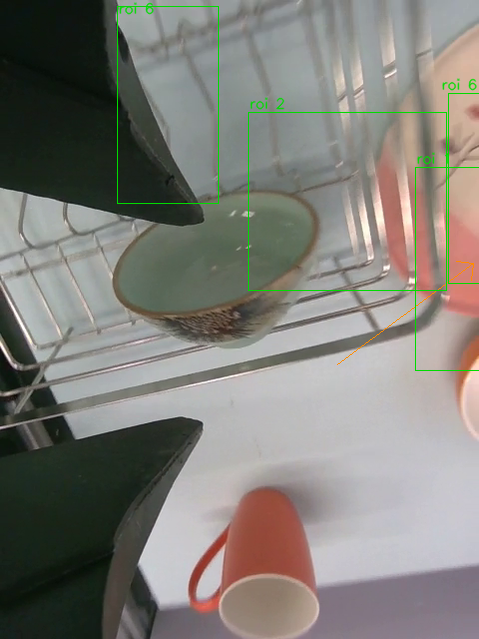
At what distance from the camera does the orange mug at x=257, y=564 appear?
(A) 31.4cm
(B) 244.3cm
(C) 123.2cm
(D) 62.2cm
(A) 31.4cm
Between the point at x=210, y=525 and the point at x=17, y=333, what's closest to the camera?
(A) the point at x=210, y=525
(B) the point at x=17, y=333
(B) the point at x=17, y=333
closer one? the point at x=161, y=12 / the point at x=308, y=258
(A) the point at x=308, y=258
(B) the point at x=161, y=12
(A) the point at x=308, y=258
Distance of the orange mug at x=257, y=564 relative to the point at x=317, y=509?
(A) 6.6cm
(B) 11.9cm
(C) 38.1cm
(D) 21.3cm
(B) 11.9cm
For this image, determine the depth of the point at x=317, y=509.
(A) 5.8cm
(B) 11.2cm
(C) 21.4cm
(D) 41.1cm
(D) 41.1cm
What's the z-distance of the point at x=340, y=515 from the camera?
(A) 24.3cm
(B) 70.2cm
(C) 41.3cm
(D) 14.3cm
(C) 41.3cm
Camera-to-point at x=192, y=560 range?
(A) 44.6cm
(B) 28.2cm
(A) 44.6cm
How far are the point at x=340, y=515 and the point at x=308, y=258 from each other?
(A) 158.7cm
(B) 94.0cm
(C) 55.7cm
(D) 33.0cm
(D) 33.0cm
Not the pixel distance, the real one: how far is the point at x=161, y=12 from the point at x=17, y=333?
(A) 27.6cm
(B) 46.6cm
(A) 27.6cm
